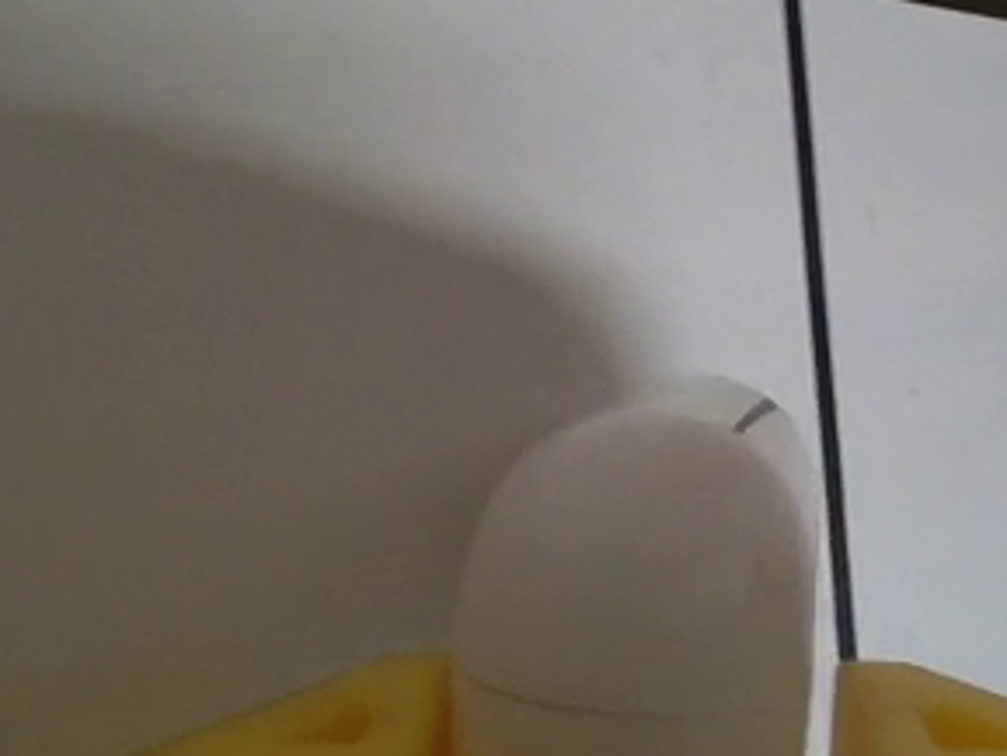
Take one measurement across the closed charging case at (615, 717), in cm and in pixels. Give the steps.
Actual span ≈ 2.1 cm
Edges: (454, 717), (810, 717)
Span in pixels = 810 - 454 = 356 px
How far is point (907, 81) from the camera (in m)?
0.180
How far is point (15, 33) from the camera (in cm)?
9.4
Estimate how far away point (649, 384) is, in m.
0.138
